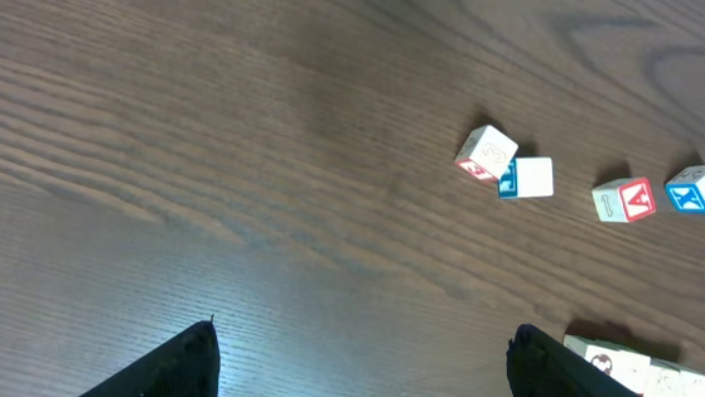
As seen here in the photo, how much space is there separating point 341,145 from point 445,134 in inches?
3.39

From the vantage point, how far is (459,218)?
33.1cm

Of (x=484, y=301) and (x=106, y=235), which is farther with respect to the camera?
(x=484, y=301)

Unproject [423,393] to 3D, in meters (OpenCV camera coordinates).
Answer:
(0.056, 0.155, 0.322)

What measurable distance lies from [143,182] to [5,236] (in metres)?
0.09

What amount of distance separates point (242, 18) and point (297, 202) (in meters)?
0.14

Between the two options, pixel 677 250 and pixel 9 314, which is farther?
pixel 677 250

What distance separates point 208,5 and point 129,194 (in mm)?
150

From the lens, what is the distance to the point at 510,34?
1.118 ft

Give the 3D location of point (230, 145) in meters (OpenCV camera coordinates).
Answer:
(-0.090, -0.039, 0.305)

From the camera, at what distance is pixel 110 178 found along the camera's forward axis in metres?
0.29

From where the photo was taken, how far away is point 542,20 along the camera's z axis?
1.133ft

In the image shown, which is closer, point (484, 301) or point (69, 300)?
point (69, 300)

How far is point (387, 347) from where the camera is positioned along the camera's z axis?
1.046ft

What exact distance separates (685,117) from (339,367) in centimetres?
38.1

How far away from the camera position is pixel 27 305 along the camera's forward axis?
0.28 meters

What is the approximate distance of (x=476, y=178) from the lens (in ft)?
1.09

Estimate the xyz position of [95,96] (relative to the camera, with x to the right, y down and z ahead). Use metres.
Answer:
(-0.181, -0.072, 0.292)

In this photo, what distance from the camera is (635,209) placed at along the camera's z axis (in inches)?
12.68

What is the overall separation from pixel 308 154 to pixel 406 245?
0.10 meters

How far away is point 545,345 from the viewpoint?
80mm
